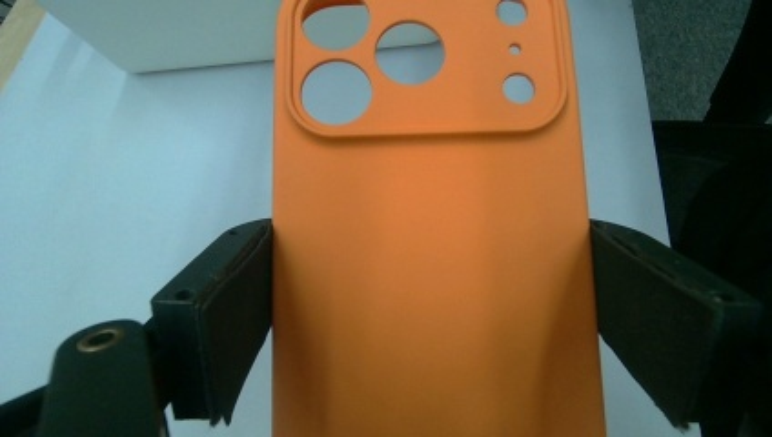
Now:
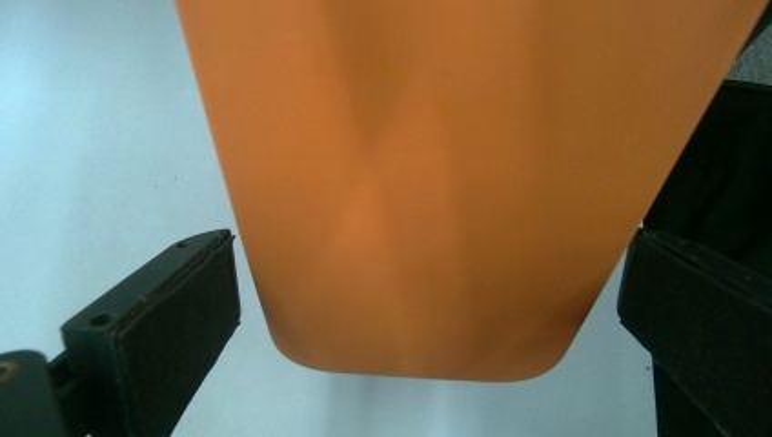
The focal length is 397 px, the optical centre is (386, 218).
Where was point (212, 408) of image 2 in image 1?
hidden
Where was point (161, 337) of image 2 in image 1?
on the gripper
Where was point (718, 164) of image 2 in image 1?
[753, 187]
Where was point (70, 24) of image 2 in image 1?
[229, 99]
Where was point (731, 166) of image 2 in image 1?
[765, 188]
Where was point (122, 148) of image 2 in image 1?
[262, 178]
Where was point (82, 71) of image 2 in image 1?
[236, 129]
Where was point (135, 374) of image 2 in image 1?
on the gripper
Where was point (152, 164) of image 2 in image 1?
hidden
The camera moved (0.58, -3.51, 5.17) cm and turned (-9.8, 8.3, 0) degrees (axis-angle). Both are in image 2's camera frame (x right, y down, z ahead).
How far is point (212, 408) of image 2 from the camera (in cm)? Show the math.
In image 1: hidden, so can't triangulate
Depth ≈ 15.3 cm
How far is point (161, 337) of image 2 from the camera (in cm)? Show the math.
In image 1: it moves with the camera, so can't triangulate
Depth ≈ 6.2 cm
